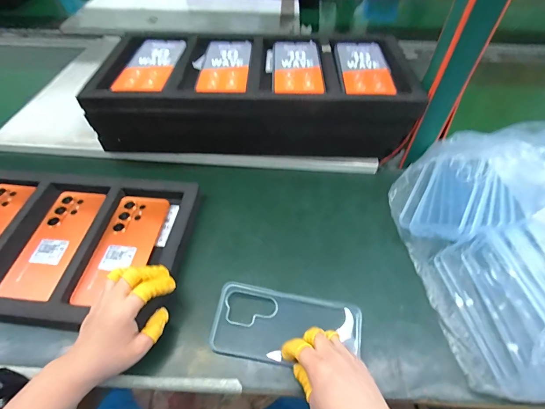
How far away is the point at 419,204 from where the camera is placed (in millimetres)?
459

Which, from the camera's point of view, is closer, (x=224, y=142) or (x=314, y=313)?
(x=314, y=313)

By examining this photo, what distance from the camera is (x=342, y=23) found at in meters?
1.226

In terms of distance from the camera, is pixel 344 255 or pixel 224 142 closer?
pixel 344 255

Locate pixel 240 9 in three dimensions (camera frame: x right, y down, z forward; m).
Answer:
(-0.102, -0.624, 0.995)

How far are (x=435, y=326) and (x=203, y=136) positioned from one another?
0.421 m

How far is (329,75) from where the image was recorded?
477 millimetres

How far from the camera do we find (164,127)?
1.575 ft

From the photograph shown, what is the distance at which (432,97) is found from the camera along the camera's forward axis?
1.438 feet

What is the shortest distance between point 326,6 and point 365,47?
32.27 inches

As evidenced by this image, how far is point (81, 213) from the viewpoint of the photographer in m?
0.465

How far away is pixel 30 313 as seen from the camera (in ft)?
1.177

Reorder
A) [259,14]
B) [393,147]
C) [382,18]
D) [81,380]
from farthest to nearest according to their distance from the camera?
[382,18] > [259,14] > [393,147] > [81,380]

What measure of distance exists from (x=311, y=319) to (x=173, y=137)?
0.350 meters

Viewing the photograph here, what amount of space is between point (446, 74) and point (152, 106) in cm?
40.1

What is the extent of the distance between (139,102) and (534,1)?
2.496 meters

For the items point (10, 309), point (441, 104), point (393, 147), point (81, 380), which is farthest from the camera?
point (393, 147)

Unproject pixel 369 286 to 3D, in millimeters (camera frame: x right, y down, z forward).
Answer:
(128, 108, 409)

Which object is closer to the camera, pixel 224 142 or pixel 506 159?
pixel 506 159

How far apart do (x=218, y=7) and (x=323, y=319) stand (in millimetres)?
1033

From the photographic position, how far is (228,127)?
1.579 ft

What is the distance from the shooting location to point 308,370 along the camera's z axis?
0.307 m

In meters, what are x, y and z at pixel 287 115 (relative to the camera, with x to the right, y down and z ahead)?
(0.022, -0.132, 0.458)
